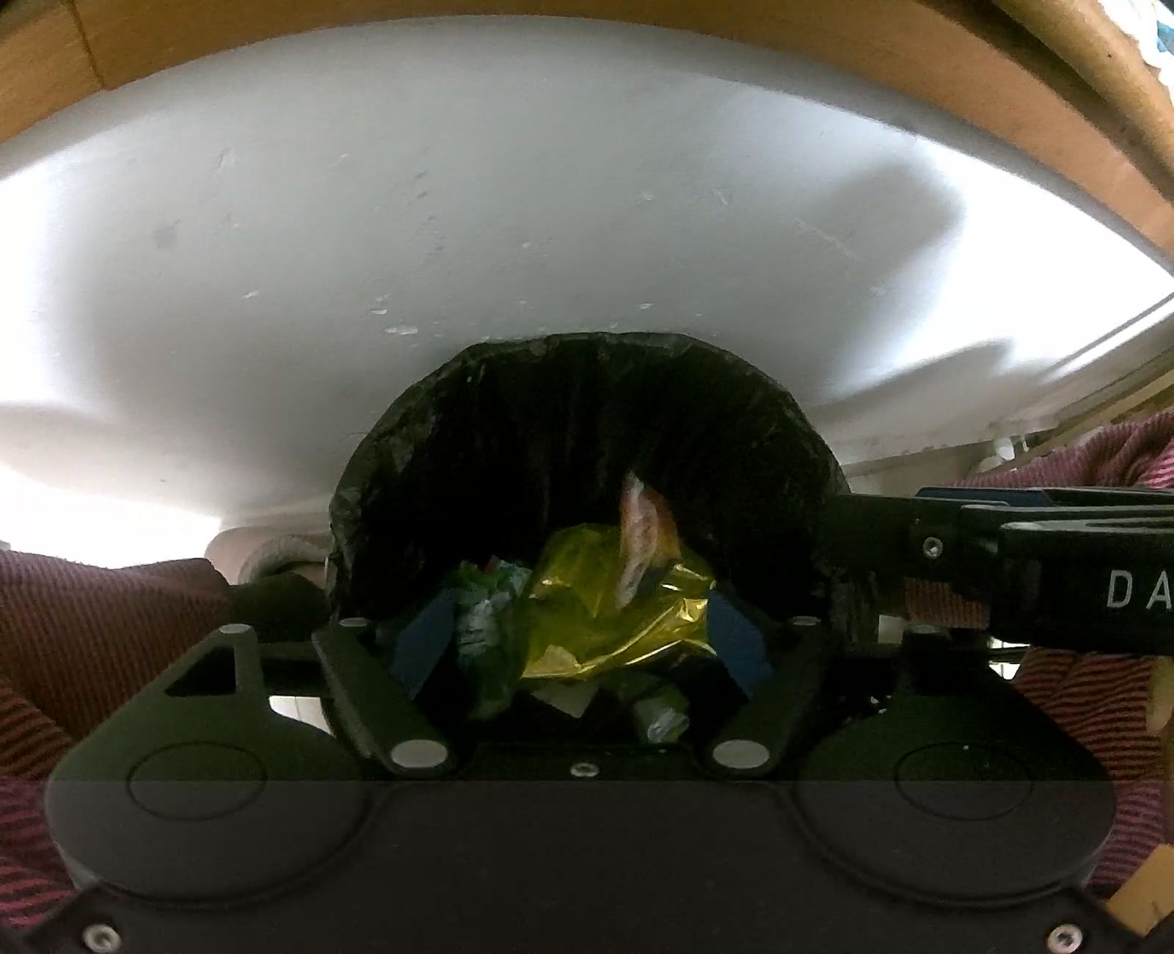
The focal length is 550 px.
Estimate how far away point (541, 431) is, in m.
0.29
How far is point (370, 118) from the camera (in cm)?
11.9
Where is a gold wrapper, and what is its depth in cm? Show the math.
Position in the image: (577, 630)
Edges: (613, 527), (616, 668)
Size in pixels = √((616 - 613)² + (668 - 527)²) = 141 px
Actual size ≈ 9.0 cm
Depth = focal length · actual size / size in pixels = 550 · 9.0 / 141 = 35.1 cm
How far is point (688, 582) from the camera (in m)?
0.34
